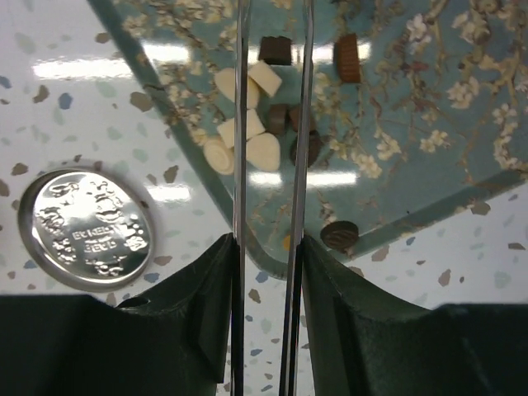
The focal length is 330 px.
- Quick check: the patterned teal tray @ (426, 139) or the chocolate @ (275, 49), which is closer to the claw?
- closer: the chocolate
